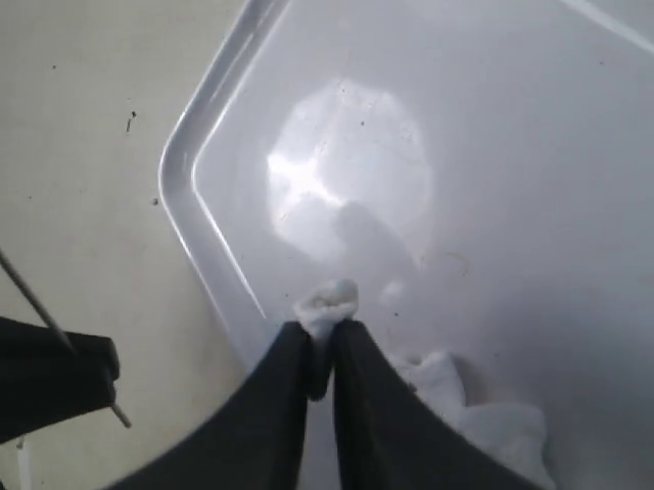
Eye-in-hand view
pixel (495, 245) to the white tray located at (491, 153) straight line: 1.1 inches
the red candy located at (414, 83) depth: red candy not found
